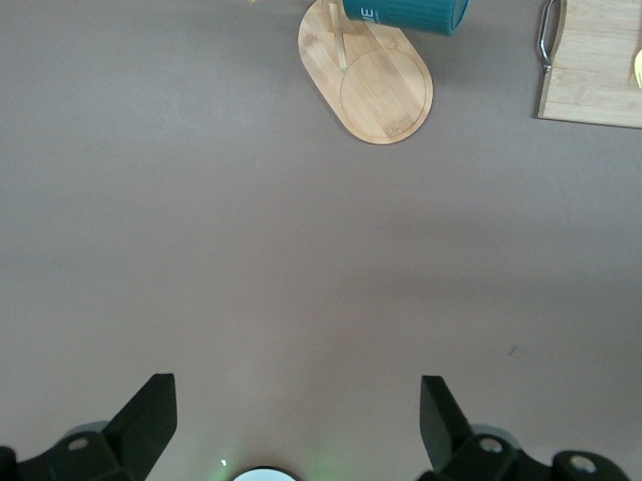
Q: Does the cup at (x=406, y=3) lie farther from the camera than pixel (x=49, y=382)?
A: No.
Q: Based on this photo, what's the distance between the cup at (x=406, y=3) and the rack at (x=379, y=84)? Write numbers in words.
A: Twenty-four centimetres.
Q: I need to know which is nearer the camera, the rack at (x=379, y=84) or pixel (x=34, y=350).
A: The rack at (x=379, y=84).
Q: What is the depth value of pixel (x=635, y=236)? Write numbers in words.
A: Sixty-three centimetres.
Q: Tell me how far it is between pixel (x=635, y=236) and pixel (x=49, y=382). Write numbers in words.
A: Ninety-six centimetres.
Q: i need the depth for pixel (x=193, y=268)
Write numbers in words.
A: Sixty-four centimetres.
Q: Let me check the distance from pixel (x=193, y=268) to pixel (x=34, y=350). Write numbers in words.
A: Thirty centimetres.
